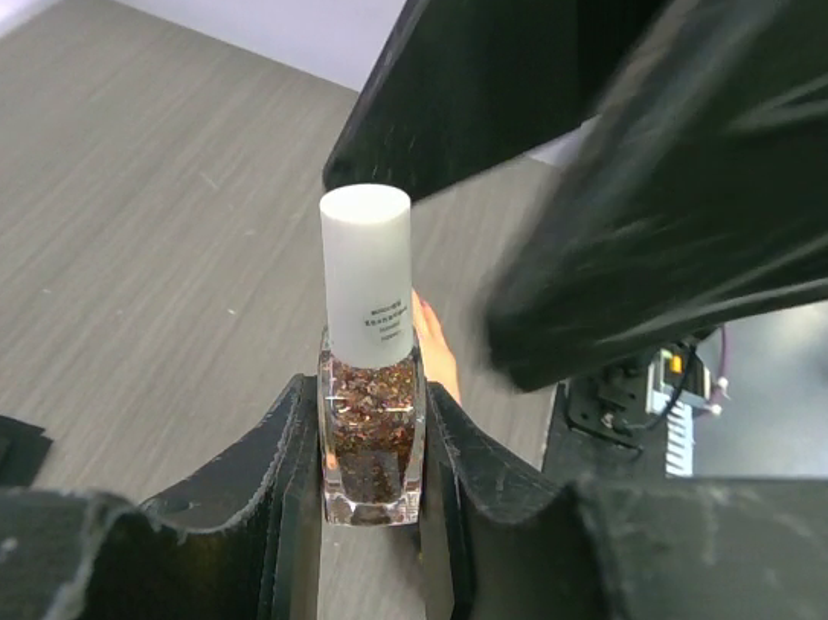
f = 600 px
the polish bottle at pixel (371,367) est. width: 19 millimetres.
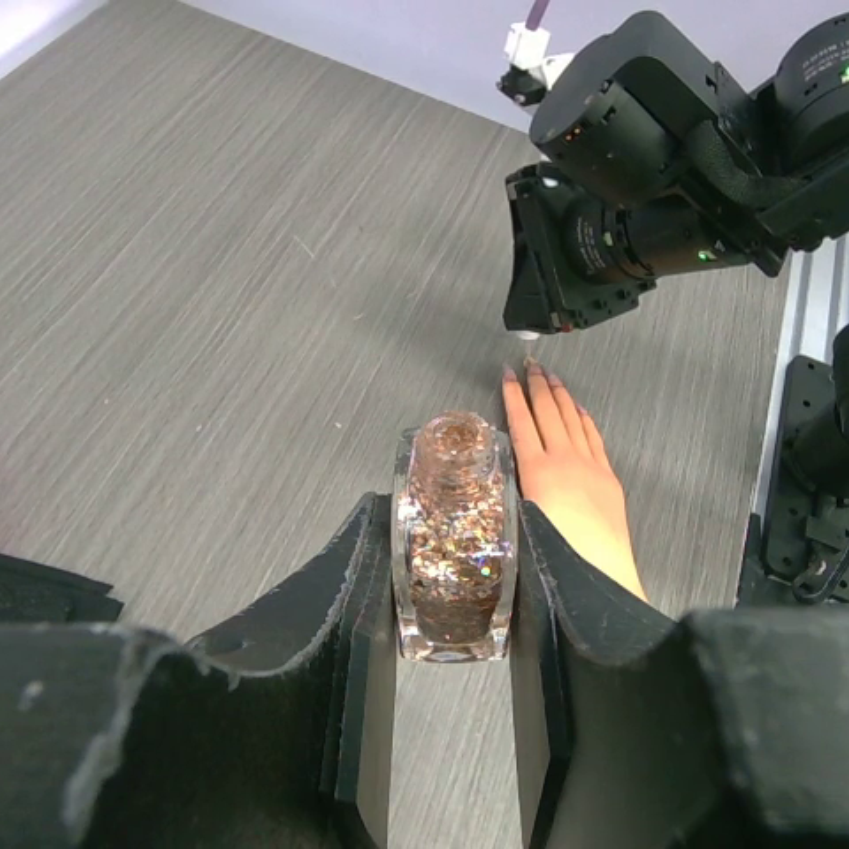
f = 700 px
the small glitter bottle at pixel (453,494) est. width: 20 millimetres.
